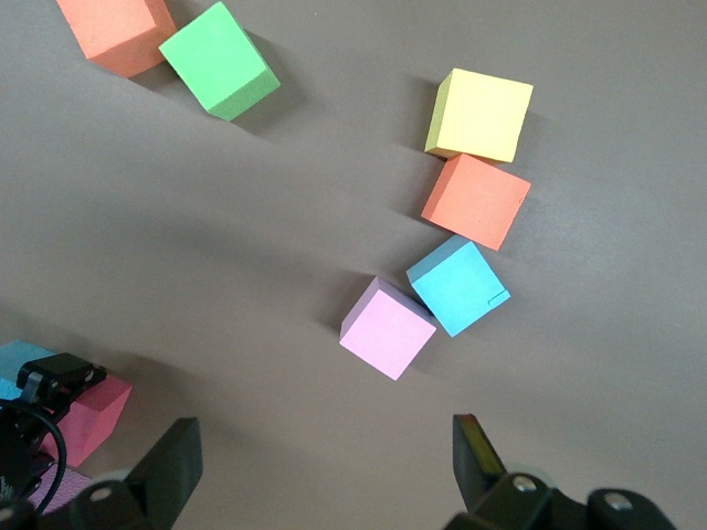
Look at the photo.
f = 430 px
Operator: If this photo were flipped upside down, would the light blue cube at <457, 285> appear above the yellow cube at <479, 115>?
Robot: yes
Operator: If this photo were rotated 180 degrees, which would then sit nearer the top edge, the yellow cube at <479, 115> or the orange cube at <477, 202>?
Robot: the orange cube
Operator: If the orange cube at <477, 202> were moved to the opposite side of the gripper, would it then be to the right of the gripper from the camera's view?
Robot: no
